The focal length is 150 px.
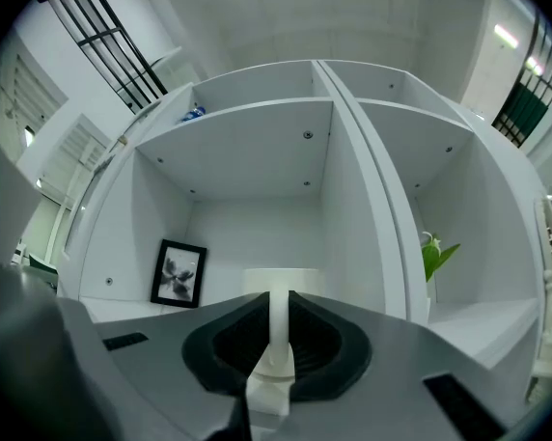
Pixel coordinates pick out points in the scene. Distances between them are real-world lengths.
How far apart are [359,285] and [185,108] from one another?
0.590 metres

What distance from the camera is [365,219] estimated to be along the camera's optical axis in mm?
105

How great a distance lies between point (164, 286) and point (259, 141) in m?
0.376

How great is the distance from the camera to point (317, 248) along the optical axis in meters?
0.313

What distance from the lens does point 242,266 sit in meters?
0.329

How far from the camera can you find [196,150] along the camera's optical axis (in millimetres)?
248

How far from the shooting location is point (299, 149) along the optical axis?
24.1 cm

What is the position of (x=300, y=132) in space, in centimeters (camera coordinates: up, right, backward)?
(14.1, 3.9, -21.1)

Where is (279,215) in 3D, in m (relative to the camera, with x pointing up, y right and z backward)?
(0.012, 0.008, -0.363)

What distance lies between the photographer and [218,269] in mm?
336

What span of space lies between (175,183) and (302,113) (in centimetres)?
35.9

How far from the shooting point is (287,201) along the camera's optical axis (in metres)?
0.376

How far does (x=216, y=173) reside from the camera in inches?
12.23

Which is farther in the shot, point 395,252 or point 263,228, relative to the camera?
point 263,228

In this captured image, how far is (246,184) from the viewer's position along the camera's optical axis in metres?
0.345

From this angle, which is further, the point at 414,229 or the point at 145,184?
the point at 145,184

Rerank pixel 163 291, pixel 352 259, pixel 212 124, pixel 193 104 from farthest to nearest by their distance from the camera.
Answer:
1. pixel 193 104
2. pixel 163 291
3. pixel 212 124
4. pixel 352 259

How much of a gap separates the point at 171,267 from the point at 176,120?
1.324ft

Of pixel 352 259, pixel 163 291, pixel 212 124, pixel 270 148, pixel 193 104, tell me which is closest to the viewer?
pixel 352 259

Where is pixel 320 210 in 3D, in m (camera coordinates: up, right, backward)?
(0.024, 0.109, -0.345)

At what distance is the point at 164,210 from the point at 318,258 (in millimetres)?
393

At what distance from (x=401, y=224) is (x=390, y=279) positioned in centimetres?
3.9

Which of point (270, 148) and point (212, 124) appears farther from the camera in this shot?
point (270, 148)
